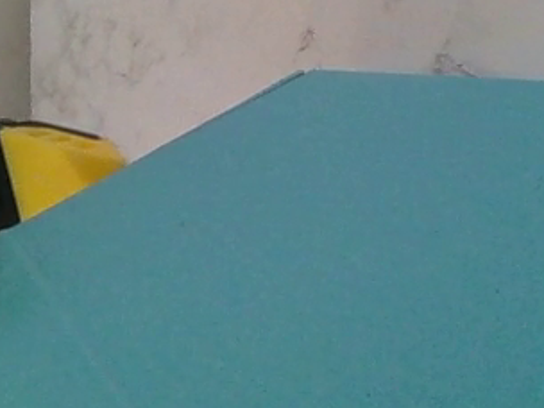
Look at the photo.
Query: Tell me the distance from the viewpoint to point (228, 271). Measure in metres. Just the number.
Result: 0.139
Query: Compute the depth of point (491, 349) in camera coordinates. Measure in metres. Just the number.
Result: 0.095
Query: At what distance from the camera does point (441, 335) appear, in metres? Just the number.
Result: 0.101
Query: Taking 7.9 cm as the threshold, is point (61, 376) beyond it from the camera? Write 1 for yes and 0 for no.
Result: 1
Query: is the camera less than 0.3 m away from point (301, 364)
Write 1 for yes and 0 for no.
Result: 1
